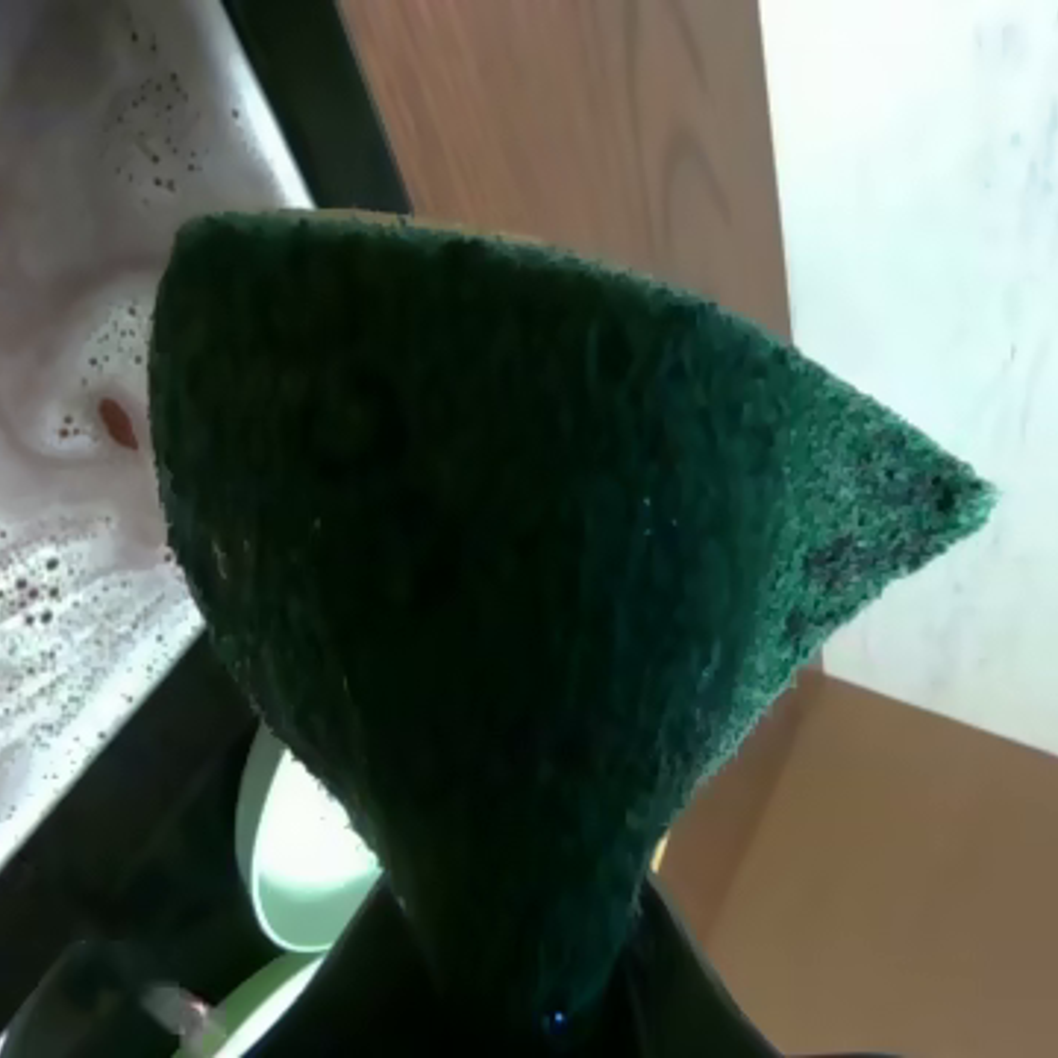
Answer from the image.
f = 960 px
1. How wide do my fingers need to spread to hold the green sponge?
2.4 inches
